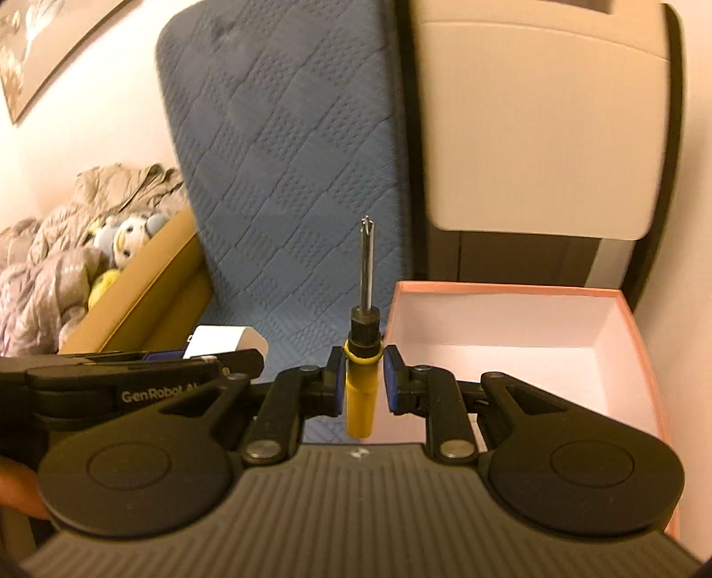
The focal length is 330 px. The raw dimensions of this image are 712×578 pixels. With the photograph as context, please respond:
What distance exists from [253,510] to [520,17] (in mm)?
352

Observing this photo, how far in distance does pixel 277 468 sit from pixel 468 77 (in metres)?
0.316

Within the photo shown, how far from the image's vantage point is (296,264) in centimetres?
44.9

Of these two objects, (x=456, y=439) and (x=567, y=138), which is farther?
(x=567, y=138)

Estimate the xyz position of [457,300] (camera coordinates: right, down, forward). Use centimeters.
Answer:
(11.4, 2.8, 38.0)

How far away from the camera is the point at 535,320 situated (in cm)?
36.6

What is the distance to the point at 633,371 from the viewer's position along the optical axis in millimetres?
275

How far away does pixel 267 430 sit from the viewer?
0.202ft

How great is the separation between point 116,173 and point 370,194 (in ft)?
3.306

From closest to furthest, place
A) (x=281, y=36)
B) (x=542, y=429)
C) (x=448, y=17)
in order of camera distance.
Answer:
(x=542, y=429) < (x=448, y=17) < (x=281, y=36)

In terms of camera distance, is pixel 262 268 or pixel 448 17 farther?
pixel 262 268

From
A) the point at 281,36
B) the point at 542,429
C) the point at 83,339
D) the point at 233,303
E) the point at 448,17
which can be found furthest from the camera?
the point at 233,303

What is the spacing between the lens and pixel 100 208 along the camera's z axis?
777mm

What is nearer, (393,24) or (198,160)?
(393,24)

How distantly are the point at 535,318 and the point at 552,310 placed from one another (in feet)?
0.081

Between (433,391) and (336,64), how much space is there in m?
0.327

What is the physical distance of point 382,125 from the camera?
1.030ft

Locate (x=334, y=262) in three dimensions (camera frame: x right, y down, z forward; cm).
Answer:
(-3.5, -1.8, 42.8)

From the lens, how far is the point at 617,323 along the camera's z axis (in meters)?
0.318

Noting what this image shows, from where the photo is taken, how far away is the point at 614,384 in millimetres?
314

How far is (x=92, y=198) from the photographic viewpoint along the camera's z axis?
78.3 centimetres

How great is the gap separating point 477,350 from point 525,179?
23.4 centimetres

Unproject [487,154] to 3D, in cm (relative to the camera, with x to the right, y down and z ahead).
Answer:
(12.2, -12.0, 28.7)
